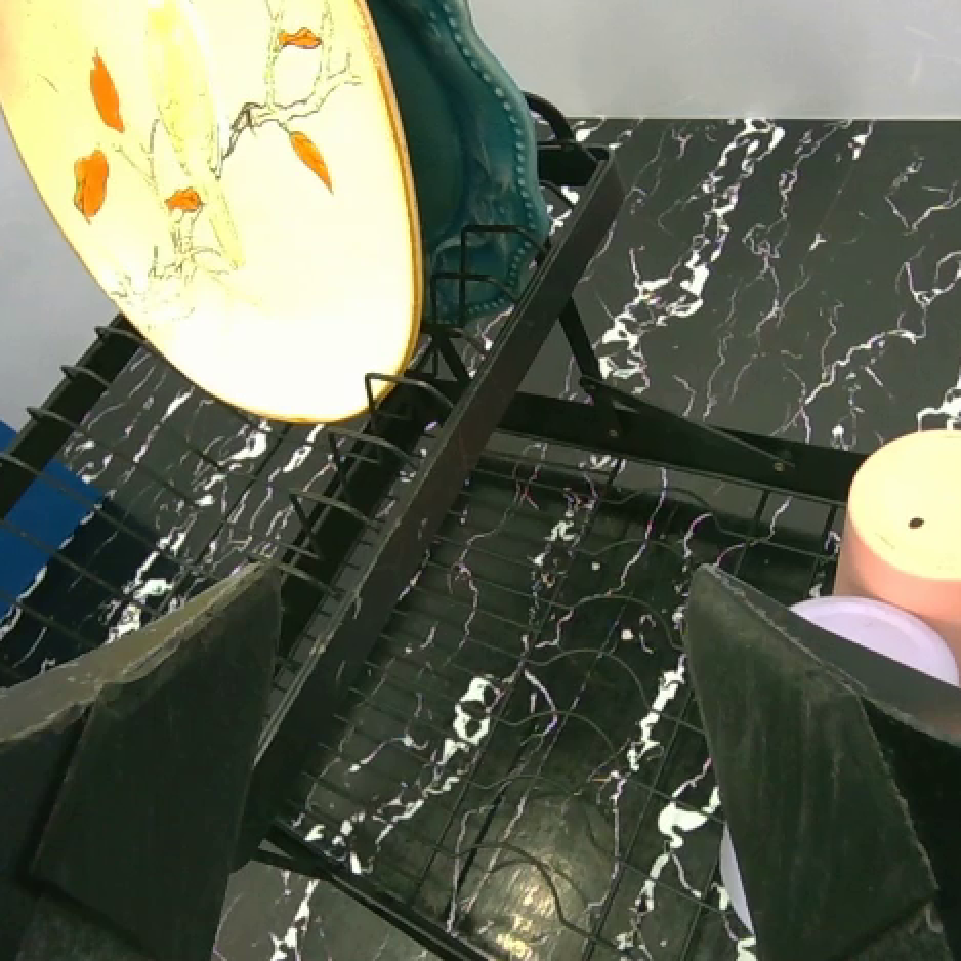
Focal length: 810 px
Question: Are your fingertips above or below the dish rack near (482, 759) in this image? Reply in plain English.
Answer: In the image, the fingertips are above the dish rack near (482, 759).

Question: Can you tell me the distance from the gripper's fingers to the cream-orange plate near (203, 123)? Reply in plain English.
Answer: 20.4 centimeters in a straight line.

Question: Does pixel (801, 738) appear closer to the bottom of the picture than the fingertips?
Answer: Yes.

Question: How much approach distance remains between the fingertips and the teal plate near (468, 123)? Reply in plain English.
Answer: 16.8 centimeters from the fingertips.

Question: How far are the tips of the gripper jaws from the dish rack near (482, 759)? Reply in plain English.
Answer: Around 32.2 centimeters to the dish rack.

